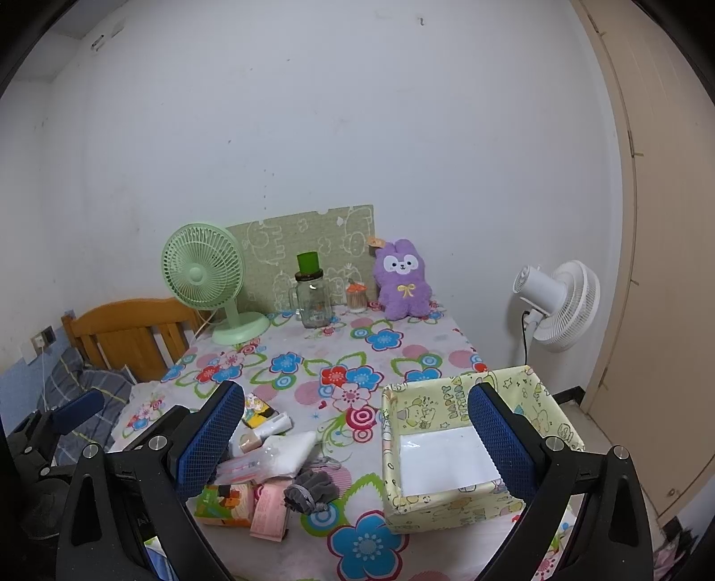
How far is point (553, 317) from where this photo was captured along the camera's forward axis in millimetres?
655

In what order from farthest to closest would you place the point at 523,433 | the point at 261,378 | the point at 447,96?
1. the point at 447,96
2. the point at 261,378
3. the point at 523,433

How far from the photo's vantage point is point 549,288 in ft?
2.100

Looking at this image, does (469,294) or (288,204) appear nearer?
(288,204)

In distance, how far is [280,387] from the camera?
492mm

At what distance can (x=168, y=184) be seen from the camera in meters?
0.663

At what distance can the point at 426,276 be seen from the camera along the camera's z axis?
810 millimetres

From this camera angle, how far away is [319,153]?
0.670m

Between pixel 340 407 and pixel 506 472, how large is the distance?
381 millimetres

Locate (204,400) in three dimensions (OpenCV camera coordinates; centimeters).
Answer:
(-29.5, 18.5, 46.0)

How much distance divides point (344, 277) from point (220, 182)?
0.477 metres

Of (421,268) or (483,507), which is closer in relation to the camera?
(483,507)

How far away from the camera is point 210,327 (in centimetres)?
78.8

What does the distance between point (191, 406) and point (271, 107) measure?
0.780 meters

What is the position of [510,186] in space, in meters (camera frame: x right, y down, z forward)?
(0.484, -0.374, 0.703)

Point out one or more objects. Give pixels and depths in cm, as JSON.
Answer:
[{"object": "white floor fan", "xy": [561, 304], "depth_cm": 63.2}]

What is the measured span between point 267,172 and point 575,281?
0.927m

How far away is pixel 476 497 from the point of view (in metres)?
0.169
